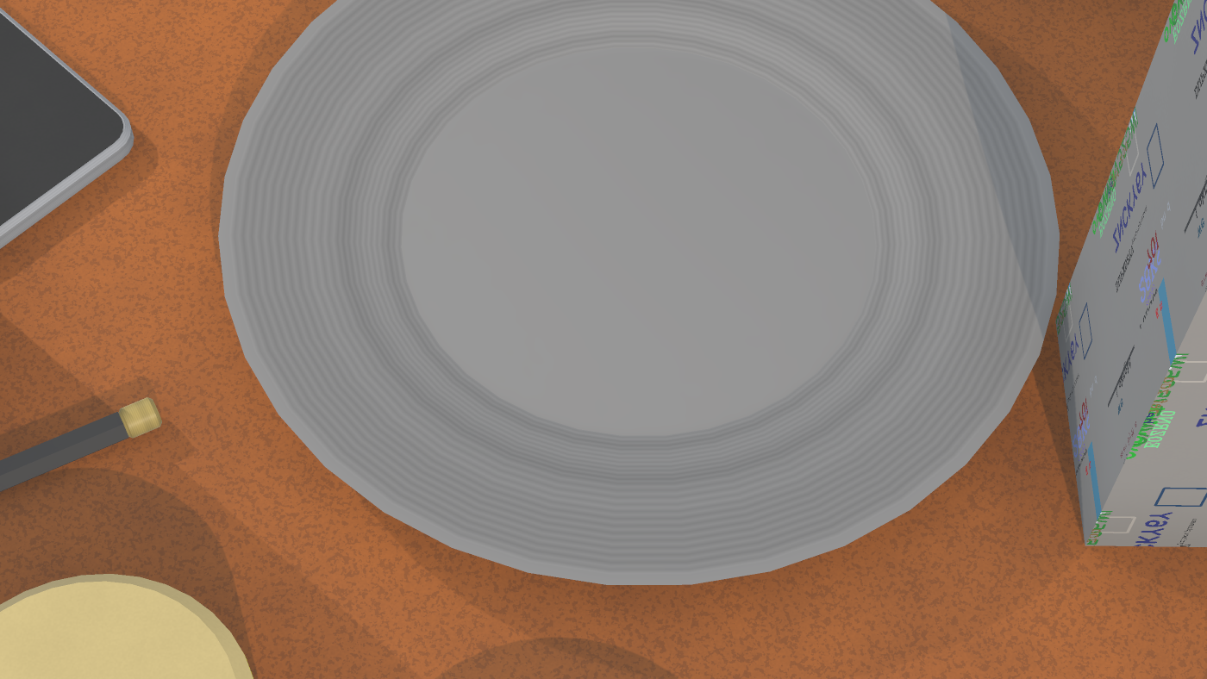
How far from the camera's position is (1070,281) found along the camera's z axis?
0.587 metres

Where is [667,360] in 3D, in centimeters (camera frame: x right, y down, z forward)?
(1.9, 0.6, 59.2)

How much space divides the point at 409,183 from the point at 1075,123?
210 millimetres

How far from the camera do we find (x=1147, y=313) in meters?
0.506

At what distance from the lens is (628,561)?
0.545 metres

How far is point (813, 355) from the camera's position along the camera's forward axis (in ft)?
1.947

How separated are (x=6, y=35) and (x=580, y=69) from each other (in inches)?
7.17

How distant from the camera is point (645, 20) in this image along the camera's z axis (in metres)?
0.656

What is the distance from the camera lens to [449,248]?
0.612 m

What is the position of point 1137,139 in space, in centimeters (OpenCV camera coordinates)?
(13.5, -5.1, 51.6)

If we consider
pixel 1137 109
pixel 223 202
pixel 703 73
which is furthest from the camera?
pixel 703 73

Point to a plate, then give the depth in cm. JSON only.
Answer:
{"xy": [640, 270], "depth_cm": 60.8}

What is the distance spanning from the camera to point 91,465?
0.576 meters

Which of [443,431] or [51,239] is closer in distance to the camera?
[443,431]

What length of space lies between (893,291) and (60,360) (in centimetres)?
24.4

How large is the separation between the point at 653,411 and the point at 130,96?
0.201 meters

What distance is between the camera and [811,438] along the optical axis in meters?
0.572

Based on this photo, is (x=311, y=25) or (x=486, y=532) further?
(x=311, y=25)
